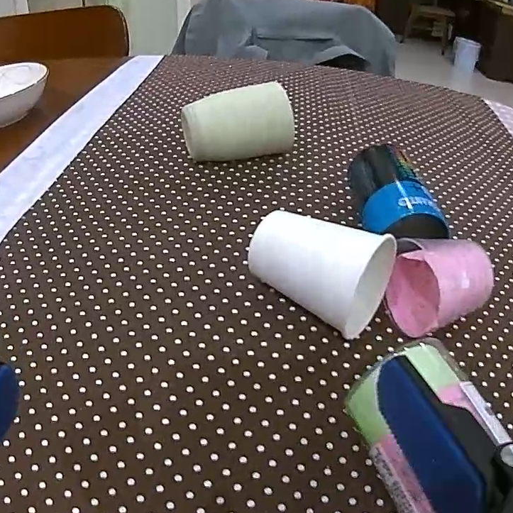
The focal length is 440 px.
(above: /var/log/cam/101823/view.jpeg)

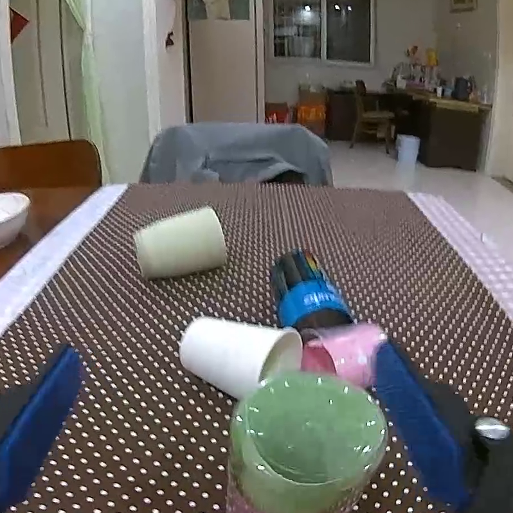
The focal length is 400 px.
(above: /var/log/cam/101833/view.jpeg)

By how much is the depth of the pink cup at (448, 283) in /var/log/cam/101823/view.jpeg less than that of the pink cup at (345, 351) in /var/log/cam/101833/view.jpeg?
4.6 centimeters
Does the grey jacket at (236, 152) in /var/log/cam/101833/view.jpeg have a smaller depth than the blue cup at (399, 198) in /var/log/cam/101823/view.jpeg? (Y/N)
N
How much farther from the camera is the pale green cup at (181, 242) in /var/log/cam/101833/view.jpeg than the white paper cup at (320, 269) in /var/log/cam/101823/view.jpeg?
21.6 centimeters
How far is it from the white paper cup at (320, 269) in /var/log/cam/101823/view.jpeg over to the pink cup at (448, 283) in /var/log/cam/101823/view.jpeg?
Around 8.7 centimeters
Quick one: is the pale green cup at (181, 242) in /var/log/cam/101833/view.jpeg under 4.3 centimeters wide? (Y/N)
N
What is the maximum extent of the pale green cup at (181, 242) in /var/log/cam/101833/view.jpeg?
Around 11.0 centimeters
